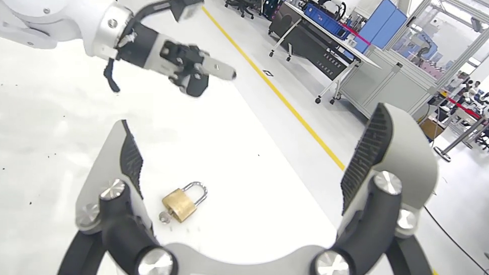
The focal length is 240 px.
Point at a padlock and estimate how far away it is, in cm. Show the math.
Location: (179, 204)
Edges: (177, 189), (195, 208)
Span in pixels = √((195 - 177)² + (208 - 189)²) = 26 px
Real span ≈ 4.2 cm
Distance = focal length · real span / span in pixels = 240 · 4.2 / 26 = 38.8 cm
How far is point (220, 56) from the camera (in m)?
2.656
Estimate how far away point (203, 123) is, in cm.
54.7
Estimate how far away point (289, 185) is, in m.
0.505
